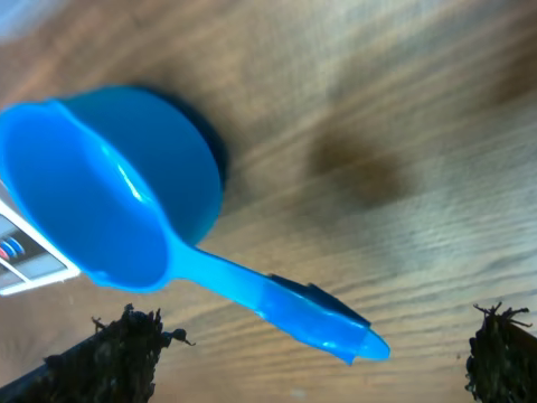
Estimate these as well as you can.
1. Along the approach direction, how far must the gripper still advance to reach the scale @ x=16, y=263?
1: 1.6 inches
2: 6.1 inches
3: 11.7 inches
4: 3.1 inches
2: 6.1 inches
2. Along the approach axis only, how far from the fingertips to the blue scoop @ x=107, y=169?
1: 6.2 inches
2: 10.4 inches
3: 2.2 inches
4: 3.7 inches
4: 3.7 inches
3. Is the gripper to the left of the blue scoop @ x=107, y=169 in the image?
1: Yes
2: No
2: No
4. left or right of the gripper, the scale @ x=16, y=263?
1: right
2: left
2: left
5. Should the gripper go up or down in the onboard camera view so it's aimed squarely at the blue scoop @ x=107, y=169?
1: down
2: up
2: up
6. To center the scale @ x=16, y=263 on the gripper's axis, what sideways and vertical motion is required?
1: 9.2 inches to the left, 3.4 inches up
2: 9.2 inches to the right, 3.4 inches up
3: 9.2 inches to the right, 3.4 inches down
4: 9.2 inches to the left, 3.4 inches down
4: 9.2 inches to the left, 3.4 inches down
